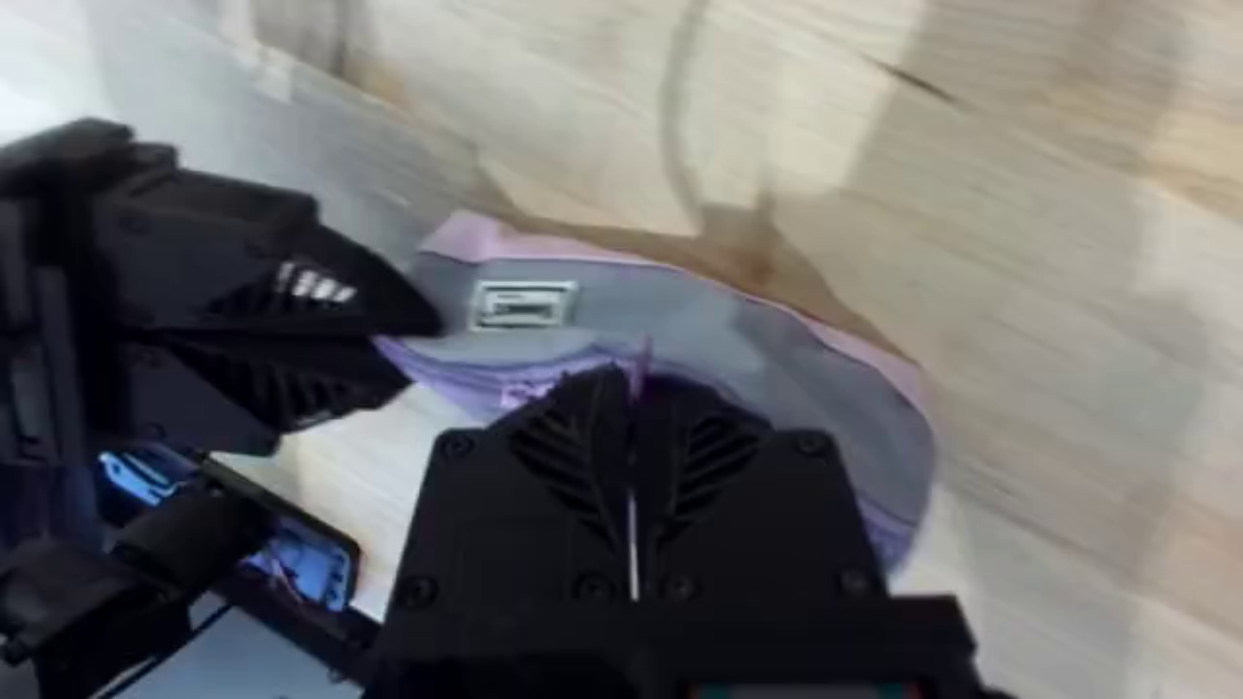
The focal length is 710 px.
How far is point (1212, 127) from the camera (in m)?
0.21
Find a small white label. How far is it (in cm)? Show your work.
Position in the image: (515, 303)
Edge pixels: (472, 305), (570, 305)
Apparent size = 570 - 472 = 98 px
Real size ≈ 3.8 cm
Depth = focal length * real size / apparent size = 710 * 3.8 / 98 = 27.5 cm
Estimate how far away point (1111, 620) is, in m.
0.30
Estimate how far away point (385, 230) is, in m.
0.33
